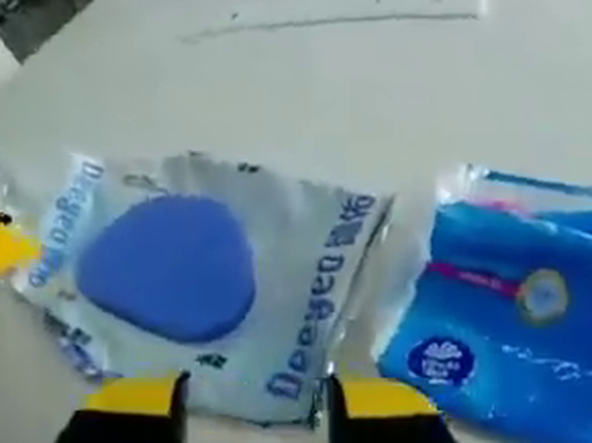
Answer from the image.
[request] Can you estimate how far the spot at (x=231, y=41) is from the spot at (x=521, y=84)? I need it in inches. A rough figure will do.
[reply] I get 10 inches.
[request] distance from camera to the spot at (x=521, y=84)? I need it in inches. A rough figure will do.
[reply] About 8 inches.
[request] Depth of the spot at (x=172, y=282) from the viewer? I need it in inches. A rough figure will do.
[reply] 8 inches from the camera.
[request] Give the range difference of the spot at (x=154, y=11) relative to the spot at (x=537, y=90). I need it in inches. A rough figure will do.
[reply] Approximately 12 inches.
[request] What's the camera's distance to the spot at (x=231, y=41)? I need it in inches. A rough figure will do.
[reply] About 14 inches from the camera.
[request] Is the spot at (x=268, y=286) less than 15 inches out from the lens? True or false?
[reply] True.
